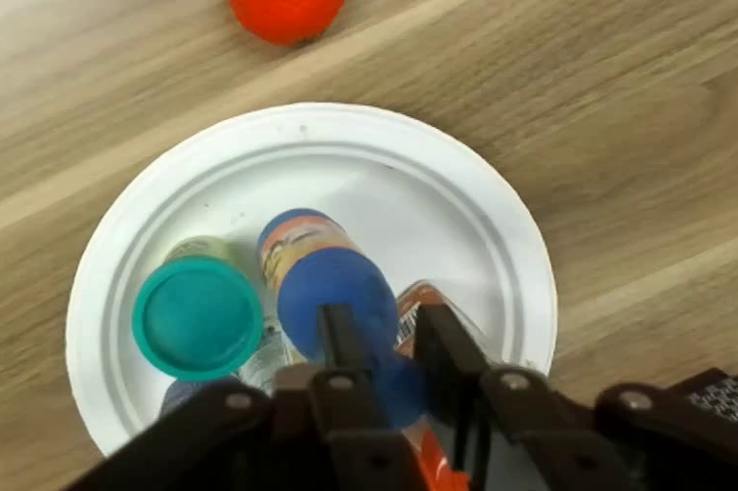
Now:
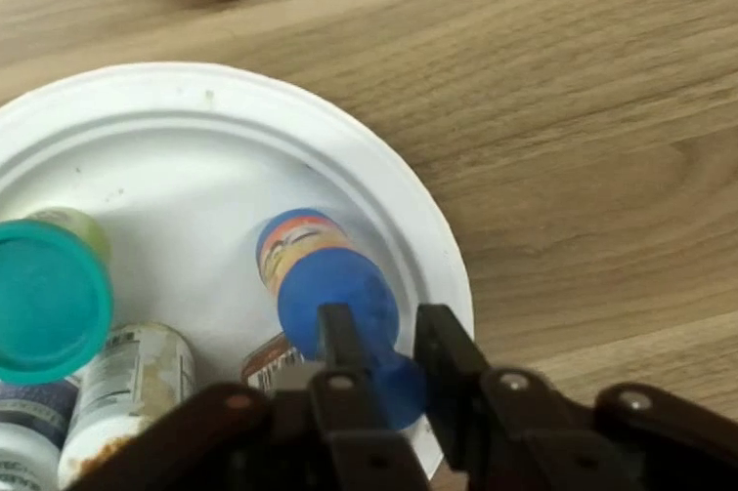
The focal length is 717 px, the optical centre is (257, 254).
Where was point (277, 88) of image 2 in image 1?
[354, 111]
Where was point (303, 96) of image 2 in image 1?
[376, 112]
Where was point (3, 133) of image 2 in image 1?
[149, 189]
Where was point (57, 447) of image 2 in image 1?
hidden
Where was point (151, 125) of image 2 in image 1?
[260, 159]
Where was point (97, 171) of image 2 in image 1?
[221, 202]
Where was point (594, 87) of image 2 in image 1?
[623, 51]
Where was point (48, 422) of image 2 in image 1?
hidden
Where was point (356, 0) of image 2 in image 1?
[406, 23]
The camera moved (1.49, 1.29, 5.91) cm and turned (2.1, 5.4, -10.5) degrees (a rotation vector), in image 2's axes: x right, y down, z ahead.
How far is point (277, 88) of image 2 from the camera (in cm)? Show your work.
In image 1: (354, 111)
Lens distortion: small
Without the rotation = (354, 111) rotated by (-2.1, -5.4, 10.5) degrees = (307, 153)
Disparity in y = 153 - 88 = 65 px
Pixels from centre = 153 - 254 = -101 px
Depth = (focal length * move down - pixels from centre * move ahead) / disparity = (717 * 1.29 - (-101) * 5.91) / 65 = (924.93 - (-596.91)) / 65 = 1521.84 / 65 = 23.4 cm
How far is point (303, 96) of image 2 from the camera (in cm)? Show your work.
In image 1: (376, 112)
Lens distortion: small
Without the rotation = (376, 112) rotated by (-2.1, -5.4, 10.5) degrees = (328, 158)
Disparity in y = 158 - 96 = 62 px
Pixels from centre = 158 - 254 = -96 px
Depth = (focal length * move down - pixels from centre * move ahead) / disparity = (717 * 1.29 - (-96) * 5.91) / 62 = (924.93 - (-567.36)) / 62 = 1492.29 / 62 = 24.1 cm
